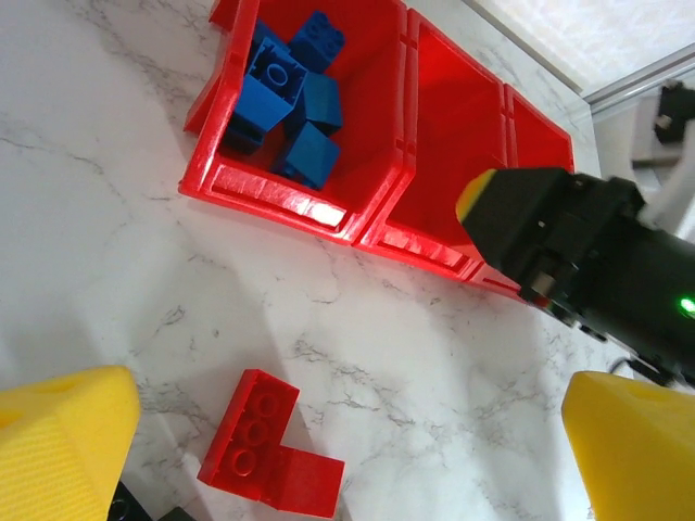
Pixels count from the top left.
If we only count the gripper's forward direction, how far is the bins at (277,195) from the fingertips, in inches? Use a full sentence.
The remaining forward travel before the fingers are even with the bins at (277,195) is 7 inches.
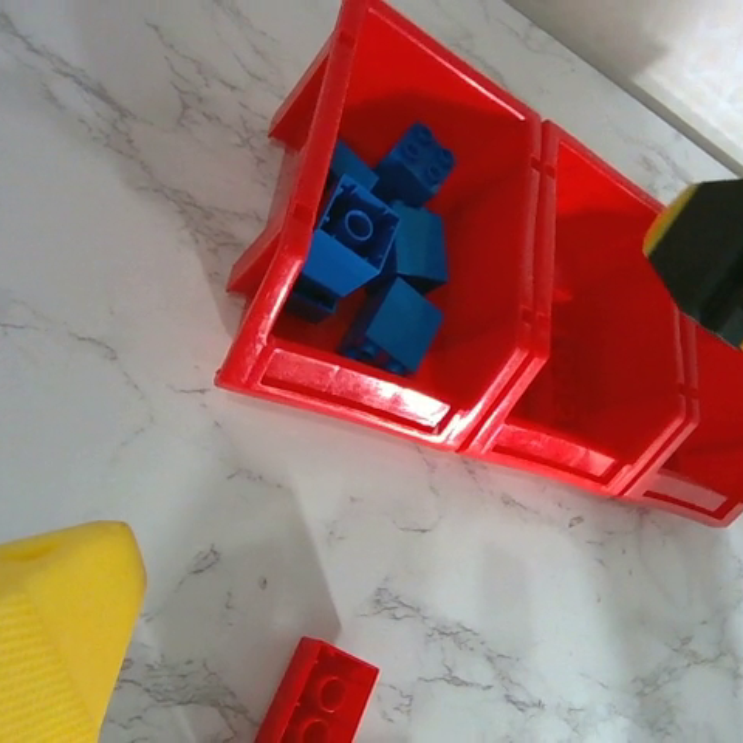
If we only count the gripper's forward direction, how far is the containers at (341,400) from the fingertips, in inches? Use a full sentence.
The remaining forward travel before the fingers are even with the containers at (341,400) is 6 inches.
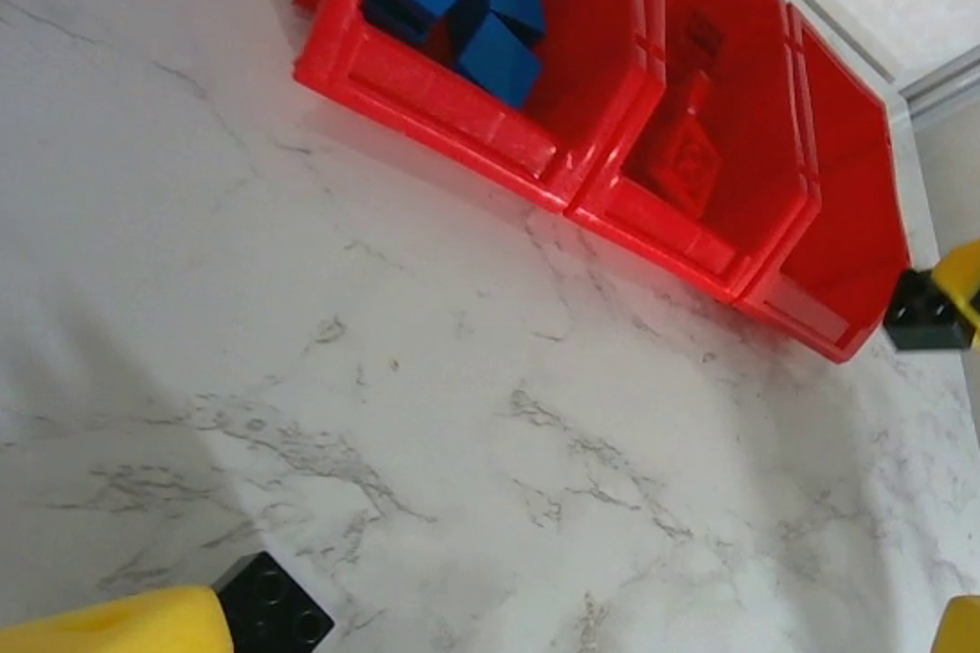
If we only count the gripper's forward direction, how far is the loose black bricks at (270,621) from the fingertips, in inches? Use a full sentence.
The remaining forward travel before the fingers are even with the loose black bricks at (270,621) is 3 inches.
